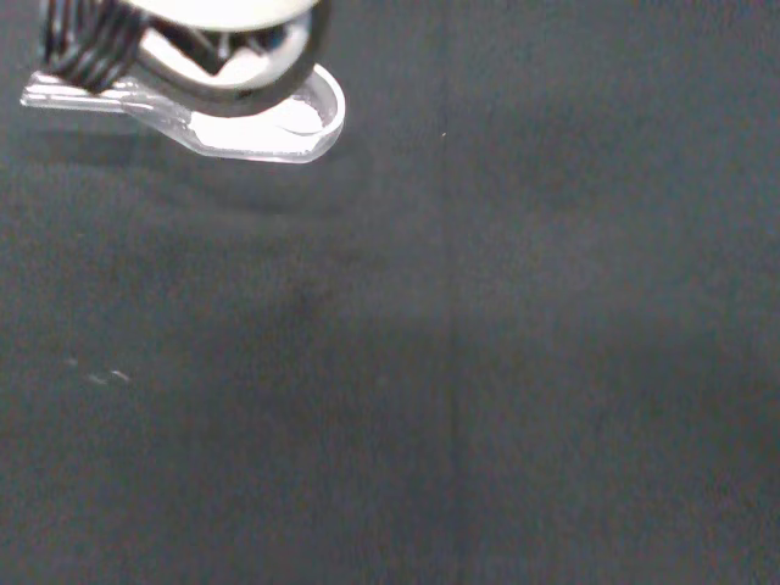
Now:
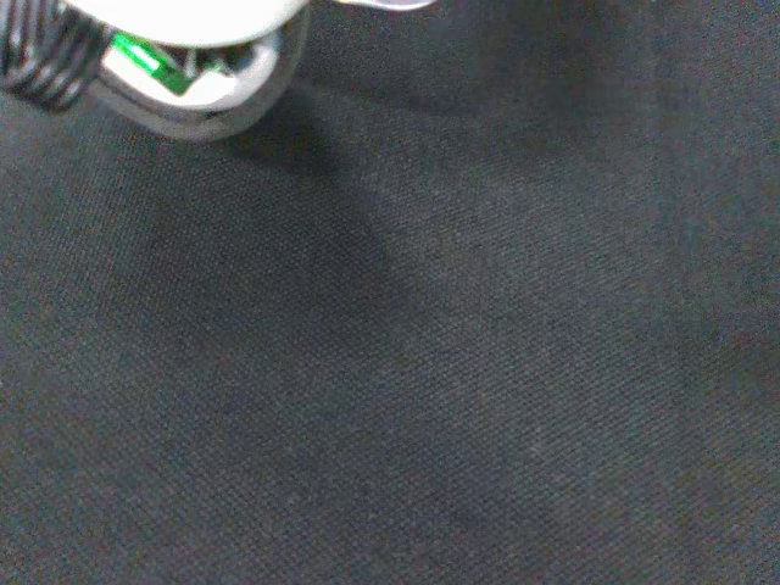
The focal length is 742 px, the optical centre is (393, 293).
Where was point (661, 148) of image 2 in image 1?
[449, 219]
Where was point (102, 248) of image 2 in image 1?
[165, 307]
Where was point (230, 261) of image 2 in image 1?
[229, 306]
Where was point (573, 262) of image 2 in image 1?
[403, 286]
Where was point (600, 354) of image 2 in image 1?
[417, 330]
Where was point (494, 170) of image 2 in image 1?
[360, 242]
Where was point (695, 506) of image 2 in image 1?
[462, 396]
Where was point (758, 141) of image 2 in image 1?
[501, 209]
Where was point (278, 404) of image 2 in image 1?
[261, 372]
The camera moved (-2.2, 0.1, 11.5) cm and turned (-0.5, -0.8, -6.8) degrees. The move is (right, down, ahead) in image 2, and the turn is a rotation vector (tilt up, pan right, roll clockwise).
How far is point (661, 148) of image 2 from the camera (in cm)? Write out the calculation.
Same point in image 1: (449, 219)
Lens distortion: small
Corrected for the turn = (449, 219) rotated by (0.5, 0.8, 6.8) degrees = (468, 220)
Parallax in x = 468 - 661 = -193 px
Pixels from centre = 468 - 393 = 75 px
Depth = (focal length · move right - pixels from centre · move ahead) / parallax = (742 · (-2.2) - 75 · 11.5) / (-193) = (-1632.4 - 862.5) / (-193) = -2494.9 / (-193) = 12.9 cm
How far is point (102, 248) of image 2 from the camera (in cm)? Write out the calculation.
Same point in image 1: (165, 307)
Lens distortion: small
Corrected for the turn = (165, 307) rotated by (0.5, 0.8, 6.8) degrees = (177, 274)
Parallax in x = 177 - 102 = 75 px
Pixels from centre = 177 - 393 = -216 px
Depth = (focal length · move right - pixels from centre · move ahead) / parallax = (742 · (-2.2) - (-216) · 11.5) / 75 = (-1632.4 - (-2484)) / 75 = 851.6 / 75 = 11.4 cm
